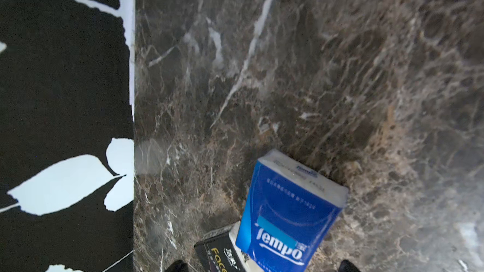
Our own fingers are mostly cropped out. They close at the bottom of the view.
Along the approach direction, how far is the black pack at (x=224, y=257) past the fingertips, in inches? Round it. The black pack at (x=224, y=257): 2 in.
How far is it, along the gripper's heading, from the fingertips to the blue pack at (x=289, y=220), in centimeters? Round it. 2 cm forward.
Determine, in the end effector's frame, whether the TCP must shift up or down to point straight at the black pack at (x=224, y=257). Go down.
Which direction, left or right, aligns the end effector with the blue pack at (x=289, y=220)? Right, that's it.
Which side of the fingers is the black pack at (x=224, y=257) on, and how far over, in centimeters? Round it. Probably 3 cm left.
